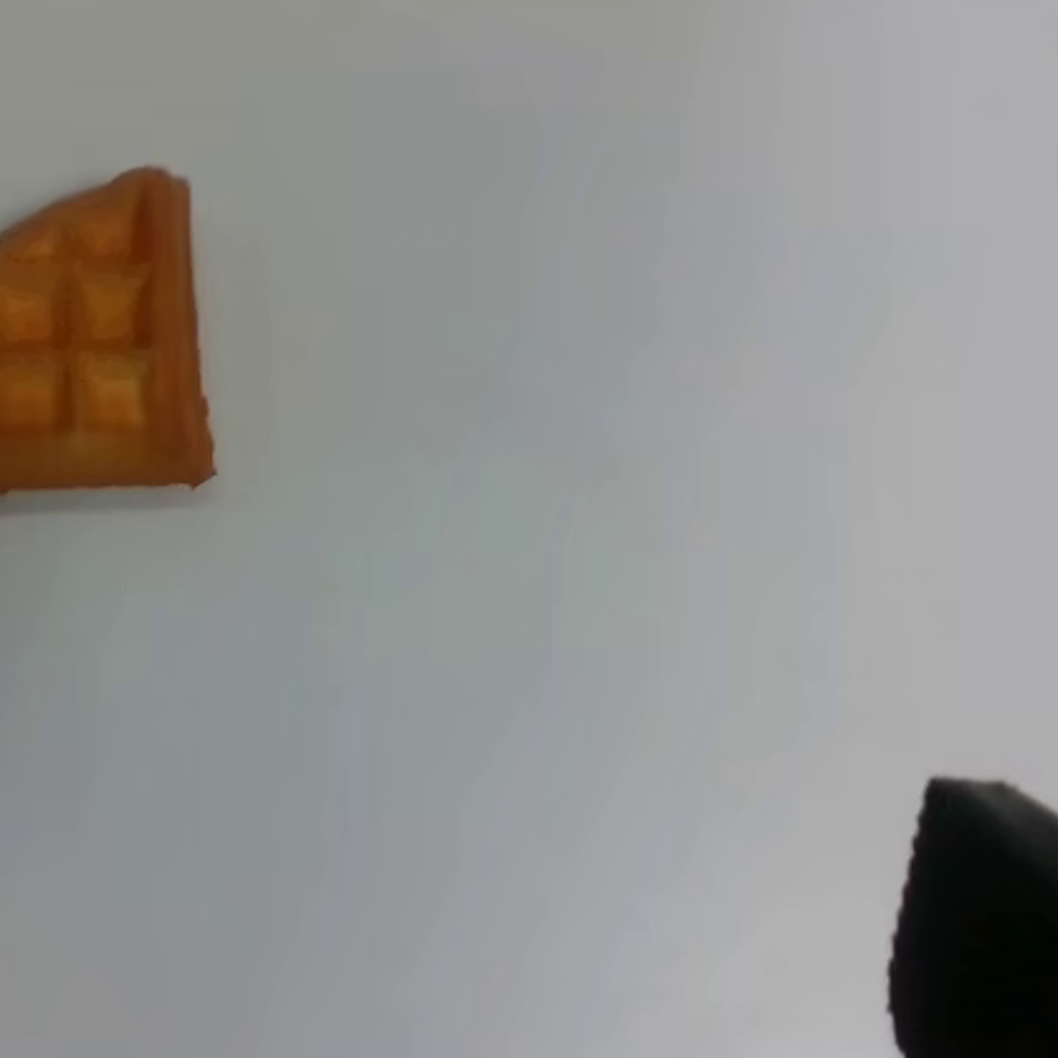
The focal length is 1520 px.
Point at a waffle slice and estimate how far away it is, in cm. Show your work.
Position in the image: (41, 350)
Endpoints: (28, 215), (45, 490)
Span in pixels = sqrt((45 - 28)^2 + (490 - 215)^2) = 276 px
Real span ≈ 7.0 cm
Distance = focal length * real span / span in pixels = 1520 * 7.0 / 276 = 38.6 cm
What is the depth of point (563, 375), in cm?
41.2
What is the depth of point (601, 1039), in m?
0.37
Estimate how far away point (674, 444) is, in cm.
40.8
